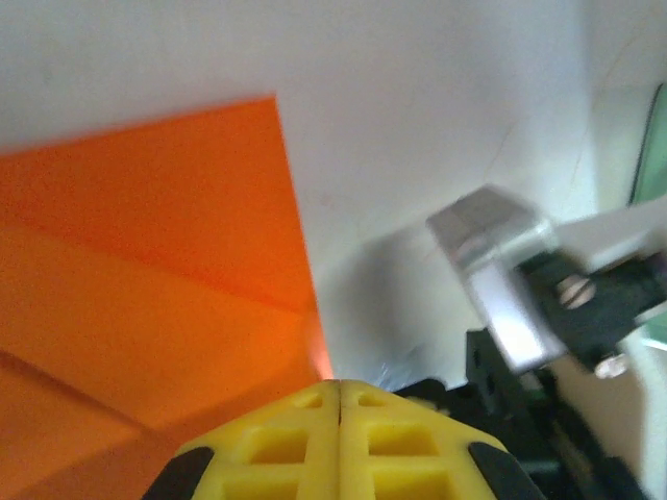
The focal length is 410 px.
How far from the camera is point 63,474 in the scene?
91 millimetres

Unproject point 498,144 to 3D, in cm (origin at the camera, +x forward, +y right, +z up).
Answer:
(19.8, 8.0, 5.1)

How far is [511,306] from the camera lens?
0.098m

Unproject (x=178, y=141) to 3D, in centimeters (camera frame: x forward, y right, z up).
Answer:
(9.6, -3.7, 2.5)

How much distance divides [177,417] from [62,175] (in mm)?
66

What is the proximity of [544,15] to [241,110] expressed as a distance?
0.598 ft

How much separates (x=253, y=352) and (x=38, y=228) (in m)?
0.064

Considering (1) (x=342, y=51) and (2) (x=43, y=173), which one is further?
(1) (x=342, y=51)

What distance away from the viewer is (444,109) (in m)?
0.164

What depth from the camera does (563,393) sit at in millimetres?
130

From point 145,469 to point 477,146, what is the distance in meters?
0.174

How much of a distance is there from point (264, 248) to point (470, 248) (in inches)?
2.22

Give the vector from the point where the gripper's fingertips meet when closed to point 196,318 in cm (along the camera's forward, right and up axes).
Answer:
(1.4, -3.8, 1.7)

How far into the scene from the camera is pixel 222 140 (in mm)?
103

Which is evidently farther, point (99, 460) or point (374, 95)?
point (374, 95)

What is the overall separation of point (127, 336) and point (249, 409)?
0.151 ft

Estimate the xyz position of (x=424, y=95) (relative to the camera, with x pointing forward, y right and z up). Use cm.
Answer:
(15.3, 3.4, 5.8)

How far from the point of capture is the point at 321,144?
0.411 feet

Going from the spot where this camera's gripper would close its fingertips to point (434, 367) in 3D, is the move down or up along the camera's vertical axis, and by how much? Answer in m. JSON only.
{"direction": "down", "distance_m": 0.022}

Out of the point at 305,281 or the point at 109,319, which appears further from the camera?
the point at 305,281

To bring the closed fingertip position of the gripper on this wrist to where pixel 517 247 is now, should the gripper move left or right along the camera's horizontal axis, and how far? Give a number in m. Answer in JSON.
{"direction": "right", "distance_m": 0.040}

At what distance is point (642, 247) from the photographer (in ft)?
0.286

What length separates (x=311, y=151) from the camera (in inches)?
4.84

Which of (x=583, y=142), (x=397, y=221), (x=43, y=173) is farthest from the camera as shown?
(x=583, y=142)

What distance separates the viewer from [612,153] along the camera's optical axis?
323mm

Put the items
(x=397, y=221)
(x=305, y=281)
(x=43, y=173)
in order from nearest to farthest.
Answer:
(x=43, y=173), (x=305, y=281), (x=397, y=221)

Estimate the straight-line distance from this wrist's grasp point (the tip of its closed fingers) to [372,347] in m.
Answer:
0.070
